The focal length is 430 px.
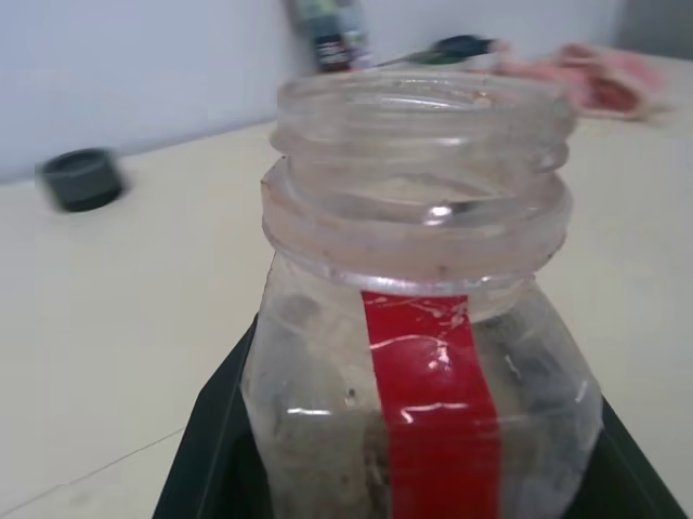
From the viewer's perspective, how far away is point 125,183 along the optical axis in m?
0.40

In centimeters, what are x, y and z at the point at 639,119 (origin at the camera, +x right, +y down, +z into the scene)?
(31.0, -15.1, 44.7)

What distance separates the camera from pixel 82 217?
0.36 meters

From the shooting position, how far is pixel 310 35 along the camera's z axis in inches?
19.36

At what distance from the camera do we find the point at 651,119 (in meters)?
0.45

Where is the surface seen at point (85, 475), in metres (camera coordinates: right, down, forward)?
(-0.108, 0.088, 0.174)

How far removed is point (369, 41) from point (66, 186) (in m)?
0.38

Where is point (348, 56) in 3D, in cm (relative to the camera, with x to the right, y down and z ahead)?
(0.2, -22.5, 46.4)

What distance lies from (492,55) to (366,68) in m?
0.18

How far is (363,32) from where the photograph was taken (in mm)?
502

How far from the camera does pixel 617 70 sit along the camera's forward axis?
44.1 cm

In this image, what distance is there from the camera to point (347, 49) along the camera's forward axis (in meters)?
0.46

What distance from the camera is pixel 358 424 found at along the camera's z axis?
2.93 inches

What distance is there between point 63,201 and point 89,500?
0.975 ft

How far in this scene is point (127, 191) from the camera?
391mm
